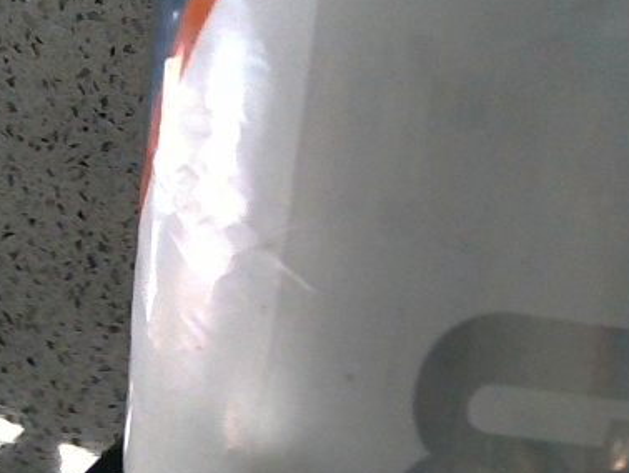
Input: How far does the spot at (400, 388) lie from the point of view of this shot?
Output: 65 mm
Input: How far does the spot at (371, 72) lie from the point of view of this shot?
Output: 68 mm
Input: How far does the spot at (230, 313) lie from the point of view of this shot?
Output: 67 mm
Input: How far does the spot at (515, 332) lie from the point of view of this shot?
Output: 66 mm
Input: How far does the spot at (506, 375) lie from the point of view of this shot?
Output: 65 mm
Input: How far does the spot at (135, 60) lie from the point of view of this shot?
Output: 134 mm
